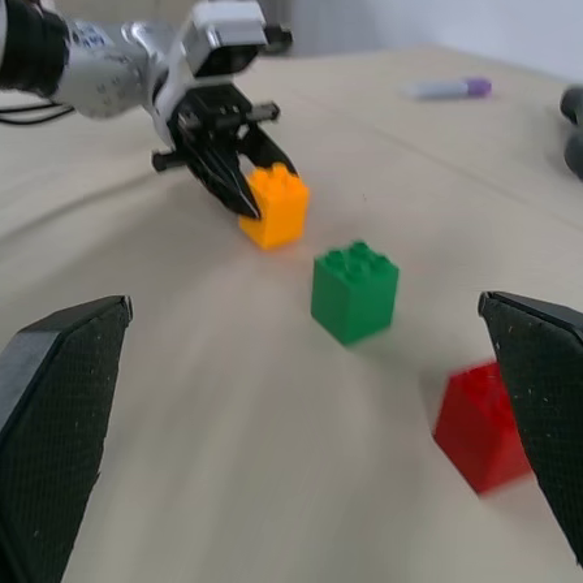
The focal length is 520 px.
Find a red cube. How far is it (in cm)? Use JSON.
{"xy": [475, 432], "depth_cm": 18.9}
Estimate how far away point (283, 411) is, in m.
0.229
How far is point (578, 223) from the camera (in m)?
0.371
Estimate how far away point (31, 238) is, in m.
0.345
